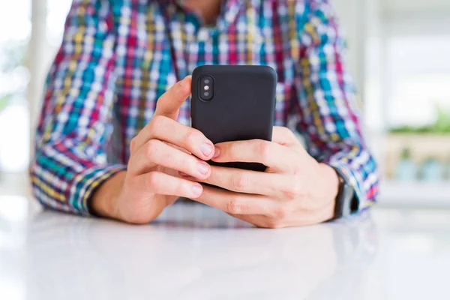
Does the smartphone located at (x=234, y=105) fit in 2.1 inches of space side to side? Nope.
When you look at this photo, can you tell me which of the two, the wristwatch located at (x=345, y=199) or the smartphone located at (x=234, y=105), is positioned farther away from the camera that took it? That would be the wristwatch.
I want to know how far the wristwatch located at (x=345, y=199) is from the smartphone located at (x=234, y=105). Approximately 7.3 inches.
